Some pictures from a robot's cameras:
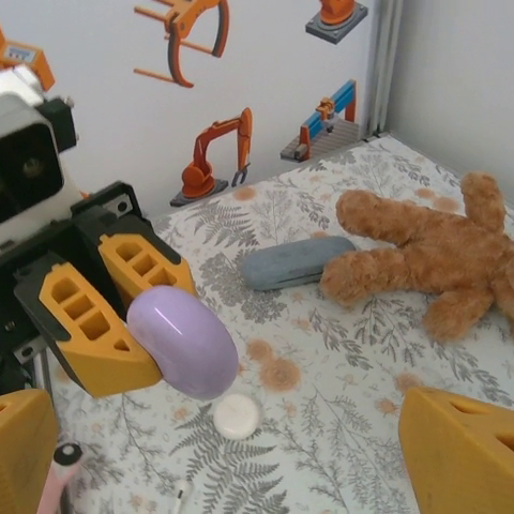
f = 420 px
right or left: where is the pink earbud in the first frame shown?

left

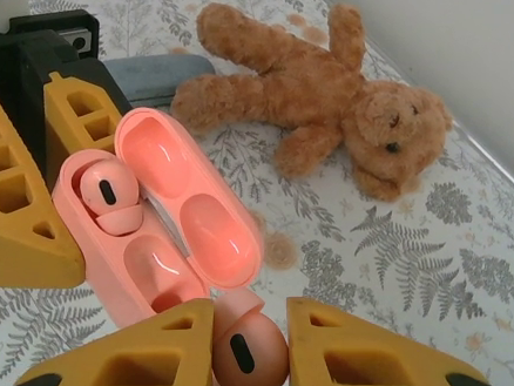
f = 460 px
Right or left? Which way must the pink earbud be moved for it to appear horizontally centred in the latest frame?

right

